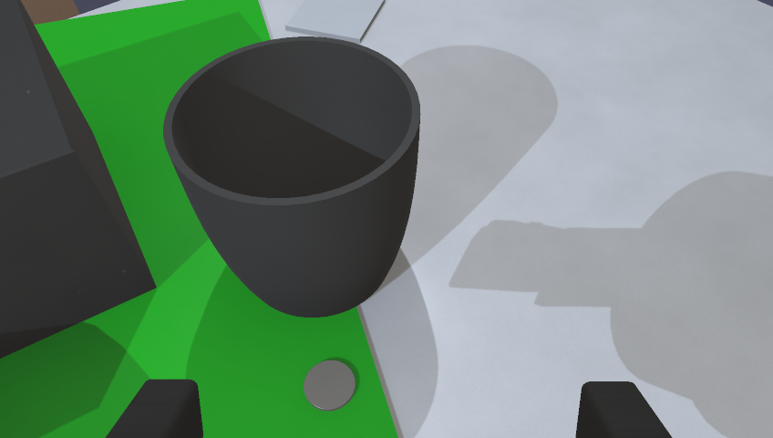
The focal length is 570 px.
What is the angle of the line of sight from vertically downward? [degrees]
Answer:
39°
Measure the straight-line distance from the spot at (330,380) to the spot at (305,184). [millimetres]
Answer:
96mm
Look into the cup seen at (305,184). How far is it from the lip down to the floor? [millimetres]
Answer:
80mm
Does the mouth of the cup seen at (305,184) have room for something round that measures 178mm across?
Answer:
No
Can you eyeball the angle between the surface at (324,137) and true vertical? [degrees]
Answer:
8°
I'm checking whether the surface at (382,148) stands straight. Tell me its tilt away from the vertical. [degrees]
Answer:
5°
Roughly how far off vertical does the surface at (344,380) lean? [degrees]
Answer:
90°
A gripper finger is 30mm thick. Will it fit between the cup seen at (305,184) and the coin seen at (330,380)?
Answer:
No
